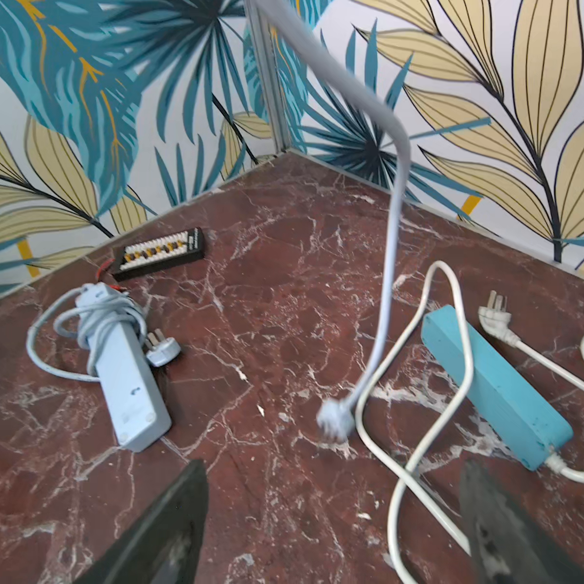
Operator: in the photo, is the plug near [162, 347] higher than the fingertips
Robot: Yes.
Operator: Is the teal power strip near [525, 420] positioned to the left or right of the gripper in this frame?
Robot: For the teal power strip near [525, 420], it's right.
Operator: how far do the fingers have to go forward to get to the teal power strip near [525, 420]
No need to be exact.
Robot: 14 cm more.
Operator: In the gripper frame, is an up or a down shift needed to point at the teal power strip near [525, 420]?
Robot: The gripper should go down.
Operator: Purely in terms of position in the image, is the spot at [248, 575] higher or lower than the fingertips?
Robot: The spot at [248, 575] is lower in the image.
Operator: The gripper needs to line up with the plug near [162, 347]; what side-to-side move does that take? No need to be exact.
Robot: Roughly 21 cm left for the plug near [162, 347].
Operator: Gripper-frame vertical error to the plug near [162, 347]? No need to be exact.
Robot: Shift 15 cm down.
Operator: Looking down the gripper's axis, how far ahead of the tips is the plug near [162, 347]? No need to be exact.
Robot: Still 27 cm.
